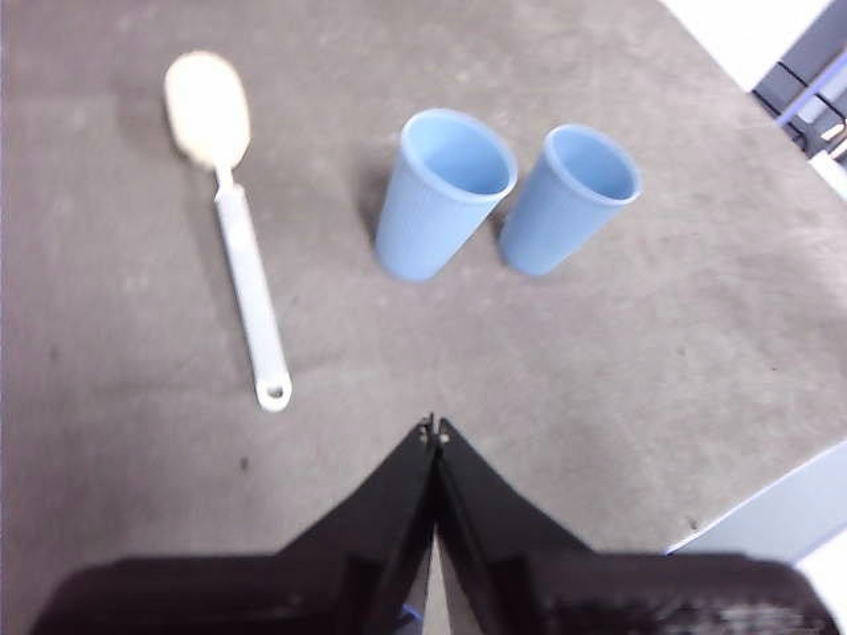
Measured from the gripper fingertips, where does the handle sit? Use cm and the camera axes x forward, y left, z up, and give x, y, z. 24.0, 10.0, -0.9
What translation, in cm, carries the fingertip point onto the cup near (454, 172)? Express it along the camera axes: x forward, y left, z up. 32.9, -1.6, 13.9
